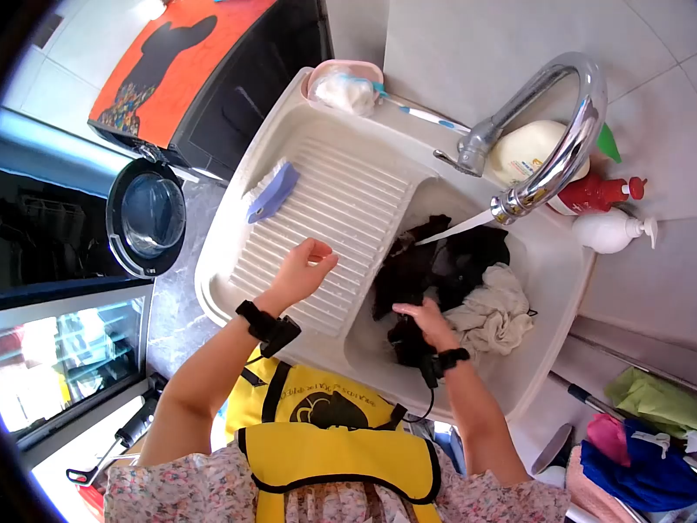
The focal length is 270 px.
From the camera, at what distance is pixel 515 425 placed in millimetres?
484

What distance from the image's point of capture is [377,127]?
20.25 inches

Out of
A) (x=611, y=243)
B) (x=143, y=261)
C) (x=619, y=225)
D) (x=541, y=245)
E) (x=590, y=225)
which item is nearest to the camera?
(x=619, y=225)

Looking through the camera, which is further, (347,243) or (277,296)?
(347,243)

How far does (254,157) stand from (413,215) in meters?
0.403

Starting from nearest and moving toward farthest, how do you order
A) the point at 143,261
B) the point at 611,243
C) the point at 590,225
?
the point at 611,243 → the point at 590,225 → the point at 143,261

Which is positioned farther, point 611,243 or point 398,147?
point 398,147

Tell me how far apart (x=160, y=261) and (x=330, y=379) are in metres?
0.852

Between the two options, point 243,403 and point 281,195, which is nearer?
point 243,403

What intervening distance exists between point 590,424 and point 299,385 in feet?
1.808

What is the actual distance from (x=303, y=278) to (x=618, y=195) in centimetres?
50.1

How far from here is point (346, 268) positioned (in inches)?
20.39

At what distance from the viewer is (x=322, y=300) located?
20.23 inches

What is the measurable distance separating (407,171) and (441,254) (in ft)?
0.735

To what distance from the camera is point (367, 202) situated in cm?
52.7

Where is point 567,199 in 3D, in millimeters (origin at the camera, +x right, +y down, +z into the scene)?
(392, -114, 355)

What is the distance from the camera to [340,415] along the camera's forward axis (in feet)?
1.113

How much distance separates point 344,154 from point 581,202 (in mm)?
473

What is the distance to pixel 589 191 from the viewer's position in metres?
0.291

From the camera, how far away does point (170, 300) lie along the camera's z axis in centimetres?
128.0

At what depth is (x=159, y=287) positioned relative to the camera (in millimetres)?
1296

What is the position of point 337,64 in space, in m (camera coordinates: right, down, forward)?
(-0.034, -0.377, 0.413)

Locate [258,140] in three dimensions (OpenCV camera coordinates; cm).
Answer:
(-18.5, -23.6, 47.3)
